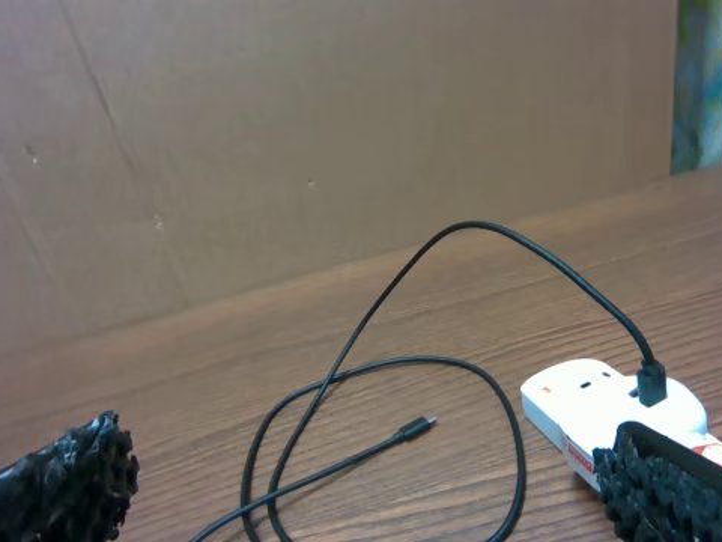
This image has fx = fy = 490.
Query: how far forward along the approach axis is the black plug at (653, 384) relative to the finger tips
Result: roughly 13.2 cm
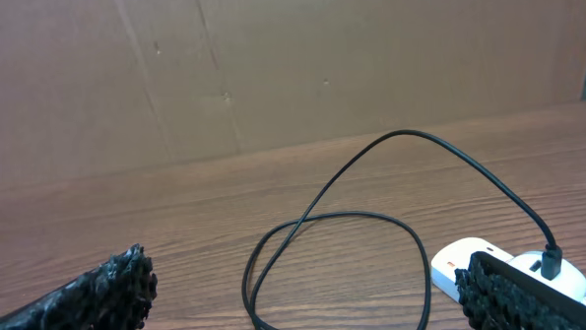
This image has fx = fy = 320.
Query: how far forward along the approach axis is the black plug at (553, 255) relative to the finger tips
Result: roughly 9.7 cm
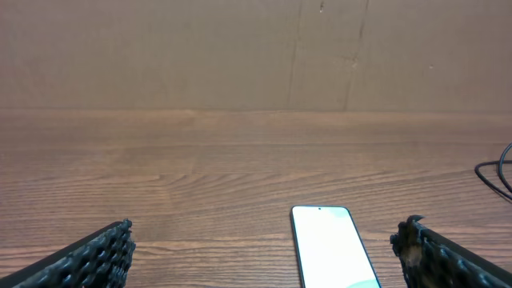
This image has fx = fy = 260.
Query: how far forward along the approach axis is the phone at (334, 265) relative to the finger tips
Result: roughly 11.7 cm
